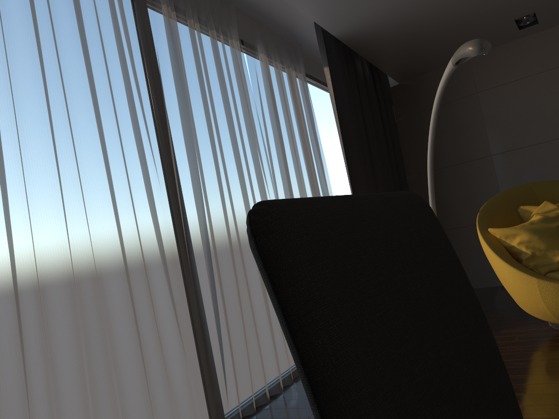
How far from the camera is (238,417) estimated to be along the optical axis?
274 centimetres

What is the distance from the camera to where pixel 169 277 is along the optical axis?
246 cm

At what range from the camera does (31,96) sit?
206 cm

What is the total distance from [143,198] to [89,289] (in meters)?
0.53

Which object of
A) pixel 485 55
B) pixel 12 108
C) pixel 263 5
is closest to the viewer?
pixel 12 108

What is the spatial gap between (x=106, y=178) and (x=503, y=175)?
415cm

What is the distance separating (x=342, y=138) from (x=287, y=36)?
3.37ft

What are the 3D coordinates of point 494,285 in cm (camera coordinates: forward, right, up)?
(515, 233, -83)

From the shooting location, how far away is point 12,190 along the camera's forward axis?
1933 mm

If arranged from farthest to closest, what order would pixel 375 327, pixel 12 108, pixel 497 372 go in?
pixel 12 108 → pixel 497 372 → pixel 375 327

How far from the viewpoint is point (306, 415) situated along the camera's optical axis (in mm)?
2651

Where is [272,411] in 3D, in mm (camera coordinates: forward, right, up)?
(2849, -40, -1154)

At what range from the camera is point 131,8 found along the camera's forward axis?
8.78 ft

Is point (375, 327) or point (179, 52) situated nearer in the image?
point (375, 327)

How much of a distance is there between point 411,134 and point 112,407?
4.56 meters

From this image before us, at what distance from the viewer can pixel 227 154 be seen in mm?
3226

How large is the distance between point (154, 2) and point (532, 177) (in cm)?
392

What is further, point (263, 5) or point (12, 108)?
point (263, 5)

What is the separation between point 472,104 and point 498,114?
0.31 m

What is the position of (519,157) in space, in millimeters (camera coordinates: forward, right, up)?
(4893, 2489, 539)

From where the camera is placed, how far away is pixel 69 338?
6.46ft

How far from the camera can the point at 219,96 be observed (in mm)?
3248
